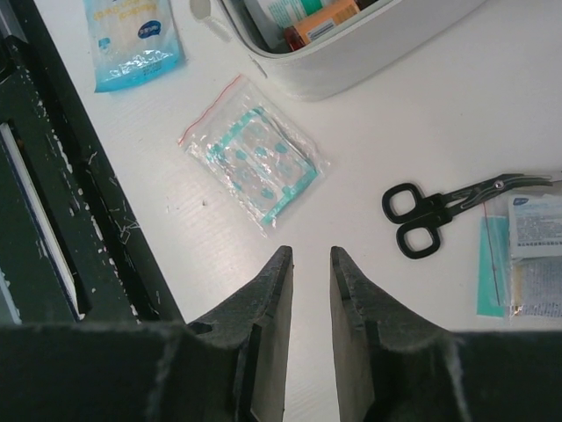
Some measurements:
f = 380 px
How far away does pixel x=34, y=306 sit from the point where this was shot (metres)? About 0.399 m from the camera.
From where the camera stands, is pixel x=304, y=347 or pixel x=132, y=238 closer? pixel x=304, y=347
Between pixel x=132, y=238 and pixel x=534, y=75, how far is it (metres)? Best guess: 0.388 m.
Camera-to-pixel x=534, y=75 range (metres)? Estimated at 0.283 m.
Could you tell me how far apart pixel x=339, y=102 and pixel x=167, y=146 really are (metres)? I'd say 0.171 m.
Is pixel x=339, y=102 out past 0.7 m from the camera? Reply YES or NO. NO.
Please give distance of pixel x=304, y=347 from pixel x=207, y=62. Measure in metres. Just about 0.278 m.
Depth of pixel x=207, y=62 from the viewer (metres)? 0.370 m.
